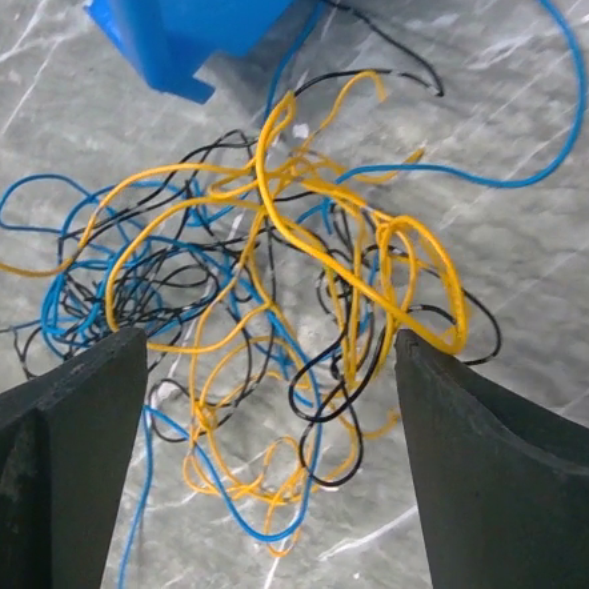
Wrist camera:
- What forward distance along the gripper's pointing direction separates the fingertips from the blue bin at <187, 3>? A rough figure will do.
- Around 9 centimetres to go.
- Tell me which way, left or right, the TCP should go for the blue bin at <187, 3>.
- Going by the photo, left.
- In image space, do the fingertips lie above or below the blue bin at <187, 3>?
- The fingertips appear below the blue bin at <187, 3> in the image.
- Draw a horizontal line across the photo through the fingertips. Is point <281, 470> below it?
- Yes.
